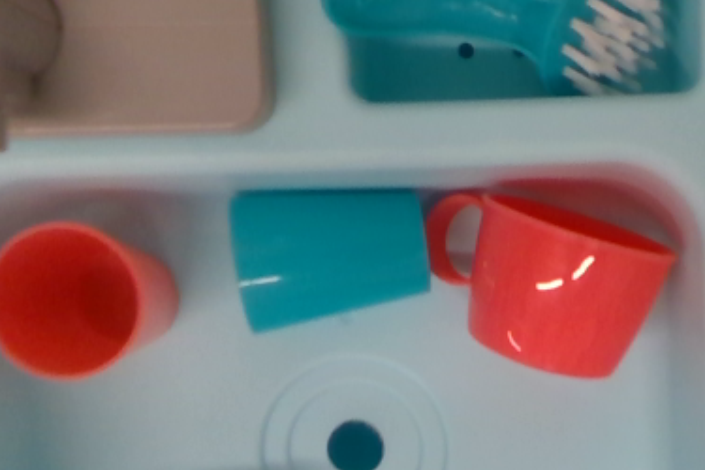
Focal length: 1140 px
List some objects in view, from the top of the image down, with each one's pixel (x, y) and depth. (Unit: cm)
teal cup: [299, 256], 32.2 cm
red cup: [557, 290], 31.3 cm

